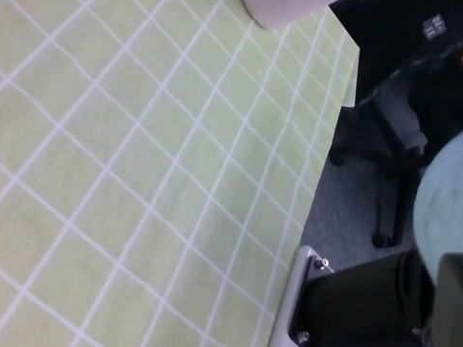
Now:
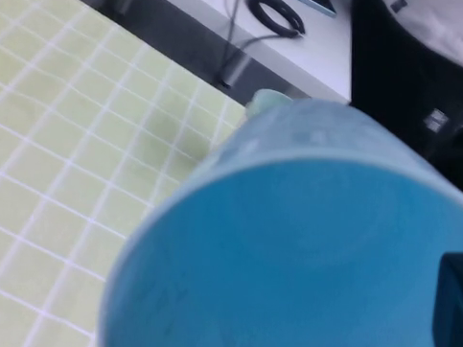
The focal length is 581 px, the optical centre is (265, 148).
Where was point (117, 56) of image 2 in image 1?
out of view
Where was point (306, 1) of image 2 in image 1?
out of view
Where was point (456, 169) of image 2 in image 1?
[432, 110]
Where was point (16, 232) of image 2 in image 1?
out of view
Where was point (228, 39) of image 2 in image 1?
out of view
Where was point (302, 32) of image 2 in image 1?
out of view
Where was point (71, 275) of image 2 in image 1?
[88, 19]
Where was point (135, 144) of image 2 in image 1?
out of view
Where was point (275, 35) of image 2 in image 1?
out of view
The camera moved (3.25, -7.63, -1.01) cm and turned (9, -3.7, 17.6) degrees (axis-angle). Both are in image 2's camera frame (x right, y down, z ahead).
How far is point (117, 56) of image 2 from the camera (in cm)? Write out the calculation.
Same point in image 1: out of view, so can't triangulate
Depth ≈ 61.2 cm
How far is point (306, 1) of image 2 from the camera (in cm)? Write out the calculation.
Same point in image 1: out of view, so can't triangulate
Depth ≈ 101.0 cm
